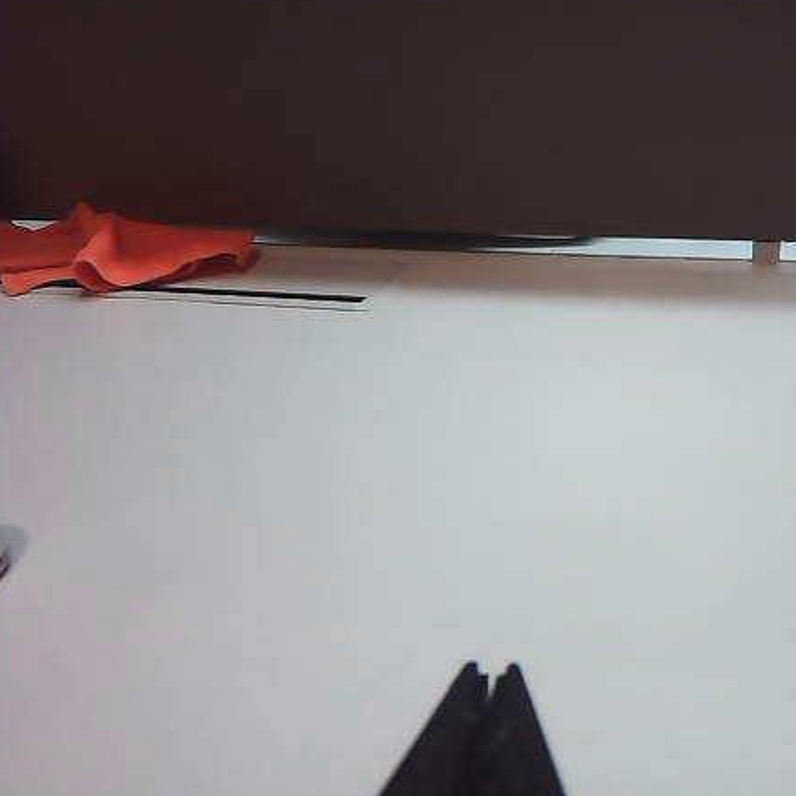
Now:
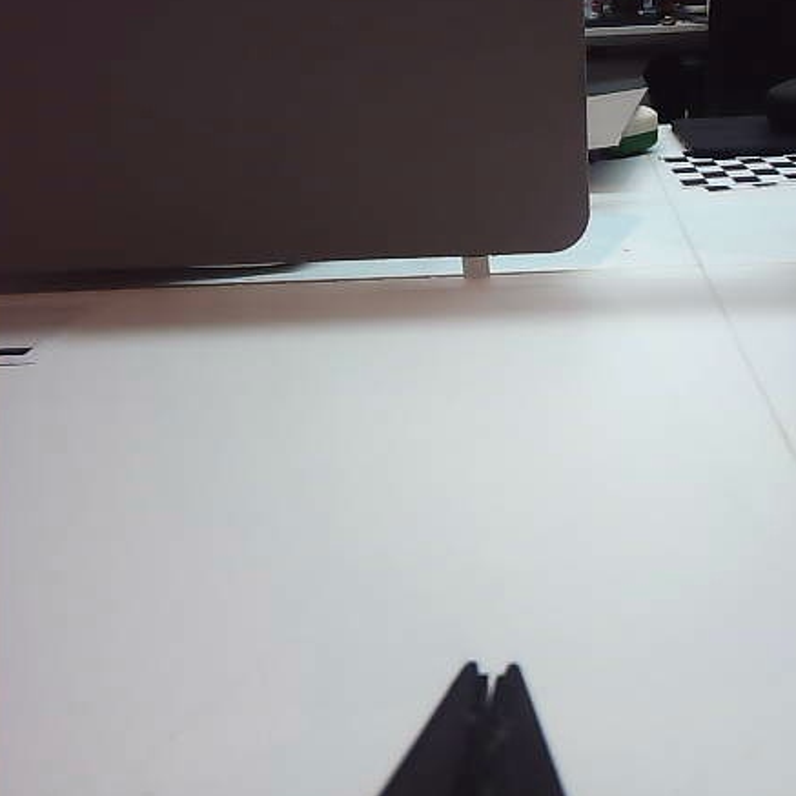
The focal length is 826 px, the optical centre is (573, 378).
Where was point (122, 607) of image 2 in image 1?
[472, 541]
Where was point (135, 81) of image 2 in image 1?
[475, 58]
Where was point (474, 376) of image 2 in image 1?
[777, 363]
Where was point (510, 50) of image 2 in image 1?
out of view
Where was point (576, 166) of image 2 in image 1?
out of view
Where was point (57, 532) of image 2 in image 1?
[408, 465]
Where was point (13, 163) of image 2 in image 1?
[360, 130]
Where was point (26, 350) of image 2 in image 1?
[361, 299]
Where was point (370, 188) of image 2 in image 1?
[675, 168]
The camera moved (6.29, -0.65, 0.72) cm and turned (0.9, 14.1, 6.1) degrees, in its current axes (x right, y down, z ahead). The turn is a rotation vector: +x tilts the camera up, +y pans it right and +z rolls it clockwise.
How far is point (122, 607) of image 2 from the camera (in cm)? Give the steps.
Match in image 1: (472, 541)
Lens distortion: small
With the camera's turn undone = (472, 541) rotated by (-0.9, -14.1, -6.1) degrees = (275, 587)
Shift in x = 275 - 122 = 153 px
Pixels from centre = 275 - 573 = -298 px
Depth = (focal length * move right - pixels from centre * move ahead) / shift = (826 * 6.29 - (-298) * 0.72) / 153 = (5195.54 - (-214.56)) / 153 = 5410.1 / 153 = 35.4 cm
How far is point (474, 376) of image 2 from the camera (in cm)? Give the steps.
Match in image 1: (777, 363)
Lens distortion: small
With the camera's turn undone = (777, 363) rotated by (-0.9, -14.1, -6.1) degrees = (568, 366)
Shift in x = 568 - 474 = 94 px
Pixels from centre = 568 - 573 = -5 px
Depth = (focal length * move right - pixels from centre * move ahead) / shift = (826 * 6.29 - (-5) * 0.72) / 94 = (5195.54 - (-3.6)) / 94 = 5199.14 / 94 = 55.3 cm
